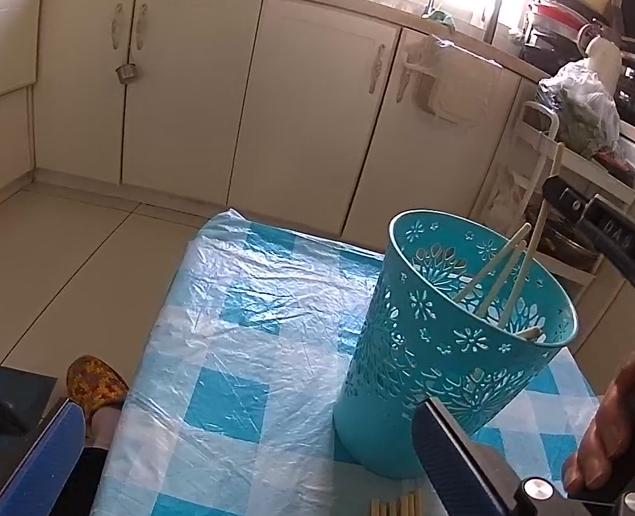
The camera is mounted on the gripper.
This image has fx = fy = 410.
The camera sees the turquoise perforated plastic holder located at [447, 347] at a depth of 19.5 cm.
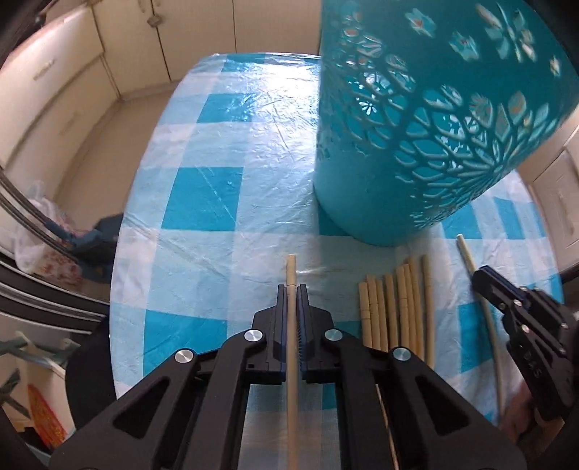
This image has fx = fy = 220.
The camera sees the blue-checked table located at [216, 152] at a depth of 16.9 cm.
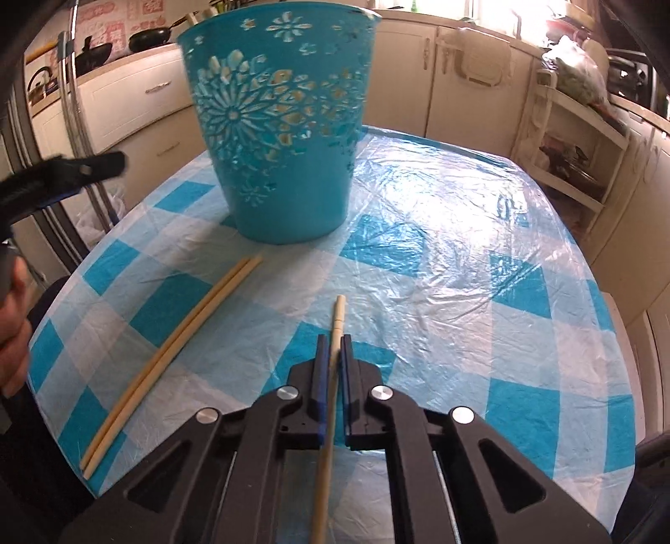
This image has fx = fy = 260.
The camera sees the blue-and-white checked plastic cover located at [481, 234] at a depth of 19.5 cm.
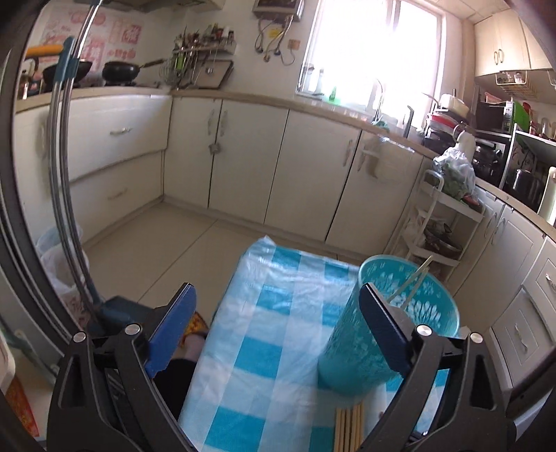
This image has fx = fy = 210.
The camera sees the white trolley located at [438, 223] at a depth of 91.6 cm.
